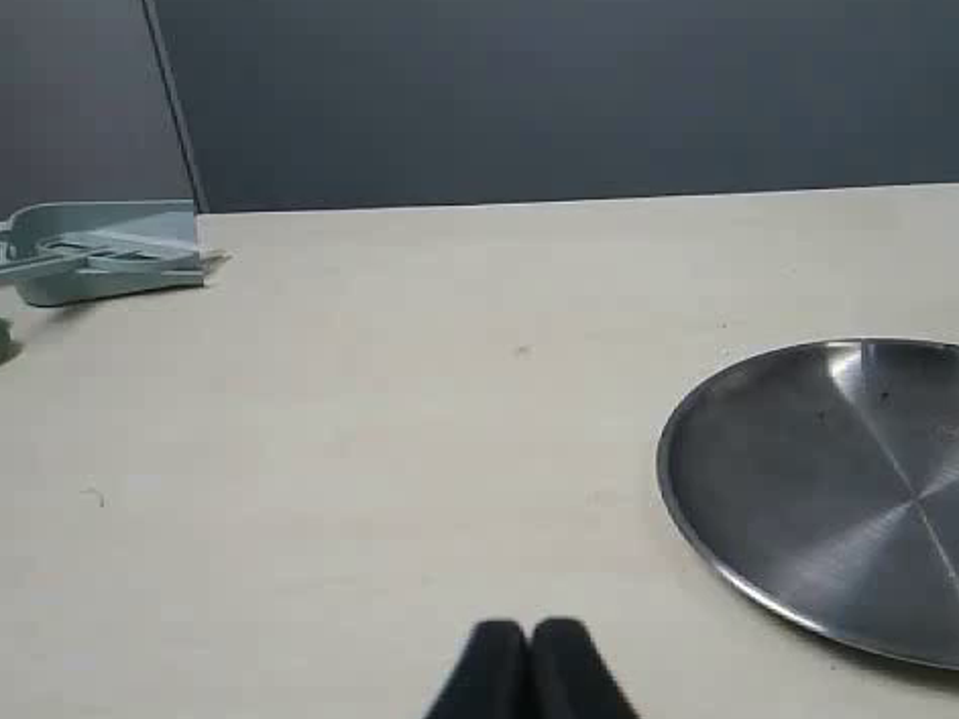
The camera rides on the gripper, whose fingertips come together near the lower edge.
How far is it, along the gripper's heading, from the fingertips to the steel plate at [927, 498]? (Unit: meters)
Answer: To be level with the steel plate at [927, 498], the gripper must still advance 0.261 m.
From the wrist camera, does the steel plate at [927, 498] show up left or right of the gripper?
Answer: In this image, the steel plate at [927, 498] sits on the gripper's right.
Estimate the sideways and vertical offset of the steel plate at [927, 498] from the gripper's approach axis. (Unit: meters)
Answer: The alignment correction needed for the steel plate at [927, 498] in the gripper's own frame is 0.160 m right and 0.093 m down.
